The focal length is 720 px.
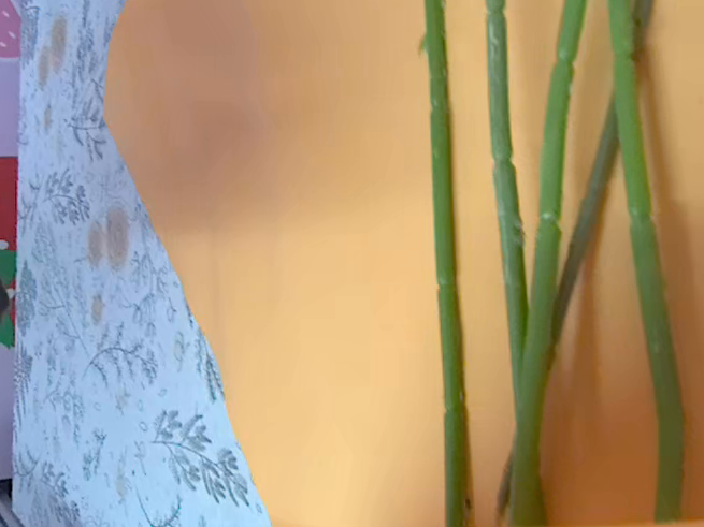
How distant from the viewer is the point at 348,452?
0.253m

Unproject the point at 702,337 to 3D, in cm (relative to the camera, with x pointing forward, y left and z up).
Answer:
(14.9, -7.6, -1.5)

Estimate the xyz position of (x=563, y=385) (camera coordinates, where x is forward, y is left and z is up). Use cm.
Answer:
(17.8, -5.5, -3.0)

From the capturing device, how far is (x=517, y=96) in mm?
196

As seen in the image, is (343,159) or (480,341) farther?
(343,159)

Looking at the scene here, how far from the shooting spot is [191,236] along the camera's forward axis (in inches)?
14.32

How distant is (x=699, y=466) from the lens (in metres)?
0.147

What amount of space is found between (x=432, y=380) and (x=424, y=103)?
0.262 feet

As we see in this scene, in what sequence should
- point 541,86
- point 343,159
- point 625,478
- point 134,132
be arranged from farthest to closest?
point 134,132 > point 343,159 > point 541,86 > point 625,478

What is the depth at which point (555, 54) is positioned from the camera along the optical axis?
0.611 ft

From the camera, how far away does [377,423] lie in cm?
23.9

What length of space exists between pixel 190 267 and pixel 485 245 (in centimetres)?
19.9

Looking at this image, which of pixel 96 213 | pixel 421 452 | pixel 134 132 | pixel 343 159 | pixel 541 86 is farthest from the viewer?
pixel 96 213

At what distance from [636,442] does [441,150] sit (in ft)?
0.321

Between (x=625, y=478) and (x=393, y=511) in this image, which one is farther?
(x=393, y=511)

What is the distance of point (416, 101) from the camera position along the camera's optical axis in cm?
23.0

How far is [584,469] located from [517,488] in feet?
0.060

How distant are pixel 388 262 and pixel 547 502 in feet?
0.298

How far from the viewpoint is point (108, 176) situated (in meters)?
0.471

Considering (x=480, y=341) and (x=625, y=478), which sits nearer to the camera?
(x=625, y=478)

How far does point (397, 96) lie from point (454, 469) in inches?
4.41

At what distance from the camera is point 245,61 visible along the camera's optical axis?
0.324 meters

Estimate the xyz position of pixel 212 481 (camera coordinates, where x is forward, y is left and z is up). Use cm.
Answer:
(34.2, 6.3, -9.7)
